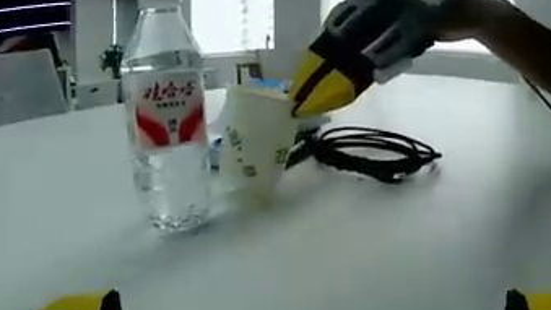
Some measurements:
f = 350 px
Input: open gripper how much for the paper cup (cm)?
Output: Maybe 5.2 cm.
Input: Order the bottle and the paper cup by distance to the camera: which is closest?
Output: Going with the bottle.
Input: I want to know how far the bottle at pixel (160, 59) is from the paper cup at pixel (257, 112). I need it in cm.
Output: ~8.6 cm
